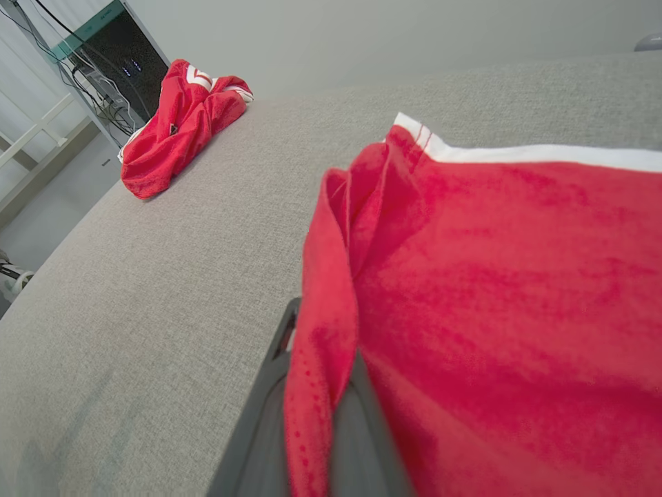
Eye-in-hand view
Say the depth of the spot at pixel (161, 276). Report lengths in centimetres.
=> Looks like 26.3 cm.
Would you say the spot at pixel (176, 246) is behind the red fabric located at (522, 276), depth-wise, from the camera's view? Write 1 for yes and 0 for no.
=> 1
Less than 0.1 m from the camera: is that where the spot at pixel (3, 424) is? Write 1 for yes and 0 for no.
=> 0
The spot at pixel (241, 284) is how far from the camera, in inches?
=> Close to 8.7 in.
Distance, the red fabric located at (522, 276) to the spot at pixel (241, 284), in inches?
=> 6.2 in
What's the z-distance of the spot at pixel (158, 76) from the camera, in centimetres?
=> It's 128.5 cm away.
